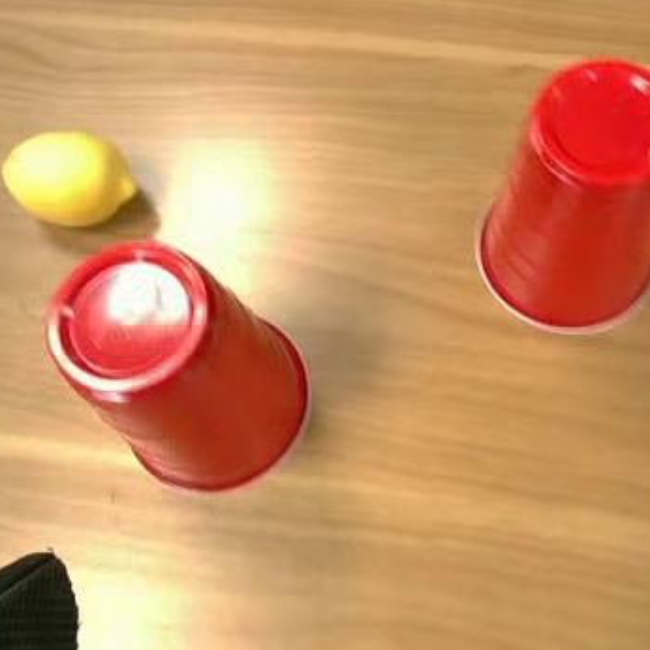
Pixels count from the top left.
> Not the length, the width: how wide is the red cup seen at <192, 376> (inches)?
2.7 inches
